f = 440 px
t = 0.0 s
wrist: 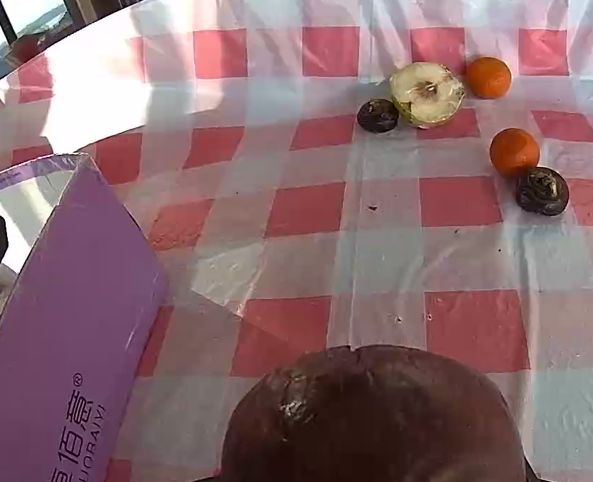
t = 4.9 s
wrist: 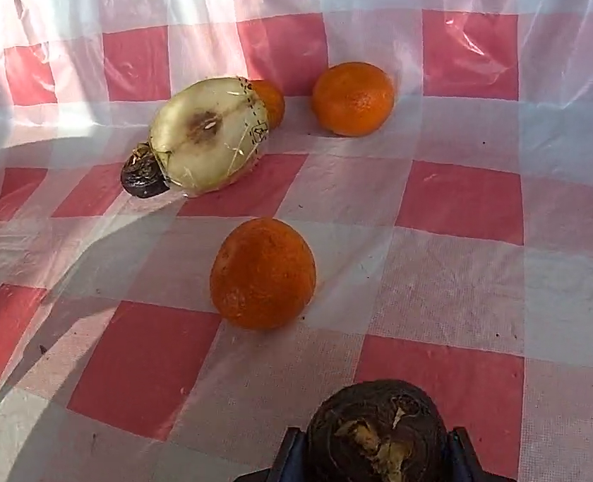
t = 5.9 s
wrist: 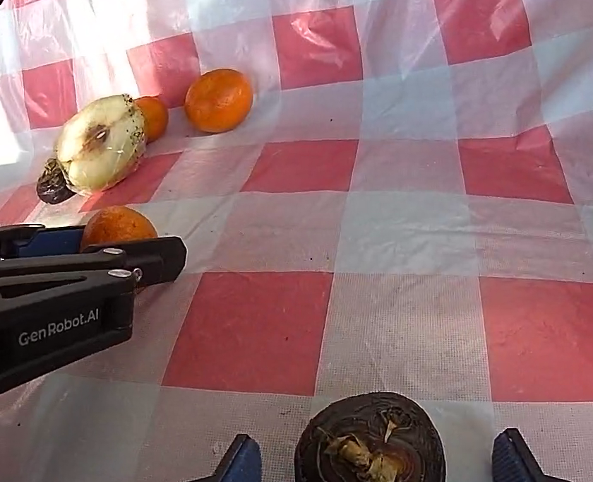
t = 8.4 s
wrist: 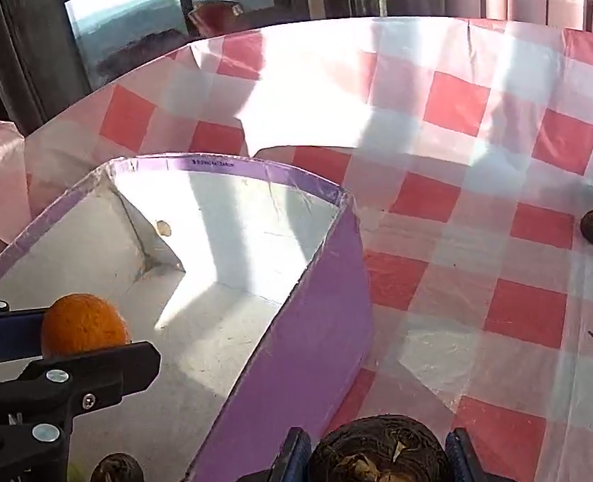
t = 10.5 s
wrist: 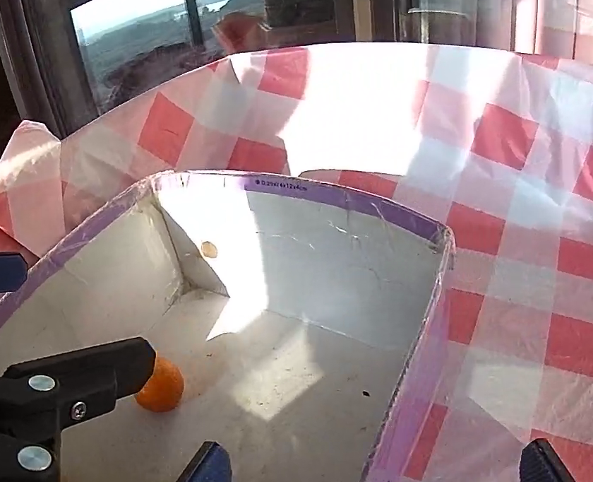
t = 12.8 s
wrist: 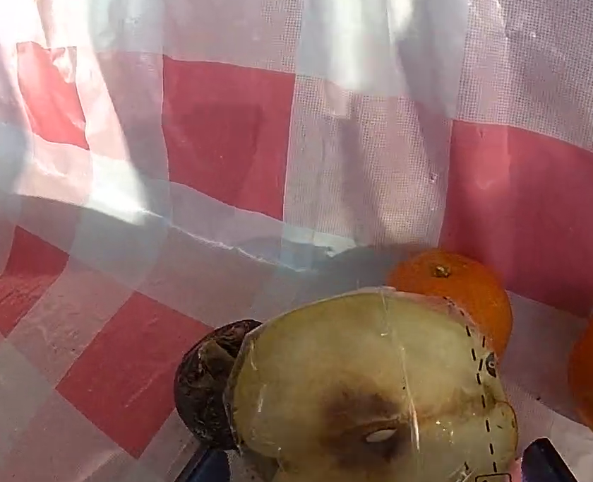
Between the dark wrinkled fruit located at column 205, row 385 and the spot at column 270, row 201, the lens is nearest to the dark wrinkled fruit located at column 205, row 385.
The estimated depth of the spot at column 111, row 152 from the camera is 18.8 cm.
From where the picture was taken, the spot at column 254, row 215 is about 16.6 cm away.
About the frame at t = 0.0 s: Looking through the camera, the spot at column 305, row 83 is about 44.3 cm away.
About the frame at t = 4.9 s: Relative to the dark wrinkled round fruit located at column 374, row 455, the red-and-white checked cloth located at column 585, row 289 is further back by 5.7 cm.
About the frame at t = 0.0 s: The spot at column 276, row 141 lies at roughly 42.1 cm from the camera.
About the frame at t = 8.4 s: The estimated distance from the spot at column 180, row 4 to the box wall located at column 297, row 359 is 237.7 cm.
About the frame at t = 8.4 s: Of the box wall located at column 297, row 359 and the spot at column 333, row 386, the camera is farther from the spot at column 333, row 386.
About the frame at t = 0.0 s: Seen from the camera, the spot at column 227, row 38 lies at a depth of 41.3 cm.
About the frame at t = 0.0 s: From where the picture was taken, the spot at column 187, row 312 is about 29.4 cm away.
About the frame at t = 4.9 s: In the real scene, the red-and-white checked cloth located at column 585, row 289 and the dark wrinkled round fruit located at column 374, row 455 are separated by 11.8 cm, point to point.
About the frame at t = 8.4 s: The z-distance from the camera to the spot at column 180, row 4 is 203.6 cm.
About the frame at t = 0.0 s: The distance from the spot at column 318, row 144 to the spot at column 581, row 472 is 33.4 cm.
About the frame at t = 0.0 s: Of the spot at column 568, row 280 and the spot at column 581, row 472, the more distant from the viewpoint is the spot at column 568, row 280.
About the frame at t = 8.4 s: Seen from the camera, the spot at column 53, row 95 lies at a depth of 214.0 cm.
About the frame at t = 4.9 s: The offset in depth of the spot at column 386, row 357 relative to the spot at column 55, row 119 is -17.6 cm.
